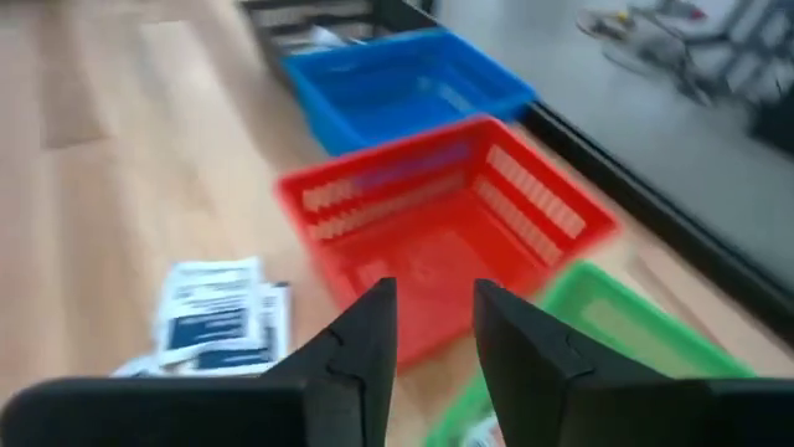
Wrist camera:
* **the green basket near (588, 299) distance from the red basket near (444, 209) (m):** 0.115
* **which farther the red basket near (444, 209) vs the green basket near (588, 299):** red basket
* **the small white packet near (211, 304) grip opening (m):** 0.050
